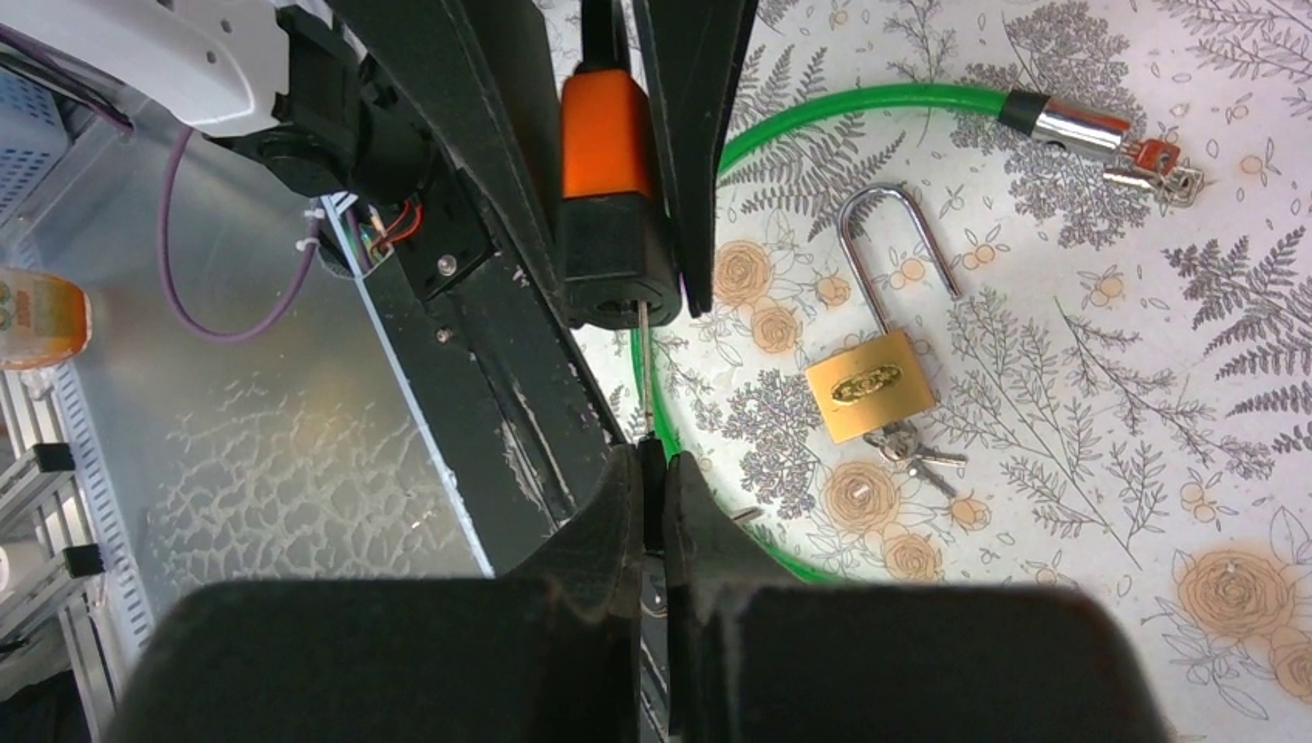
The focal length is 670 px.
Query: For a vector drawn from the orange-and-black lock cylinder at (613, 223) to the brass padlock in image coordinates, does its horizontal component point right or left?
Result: right
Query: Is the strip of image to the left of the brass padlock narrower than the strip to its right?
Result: no
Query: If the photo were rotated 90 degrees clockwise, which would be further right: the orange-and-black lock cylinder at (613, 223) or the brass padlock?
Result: the orange-and-black lock cylinder
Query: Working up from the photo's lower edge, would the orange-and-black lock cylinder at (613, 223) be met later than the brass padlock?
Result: yes
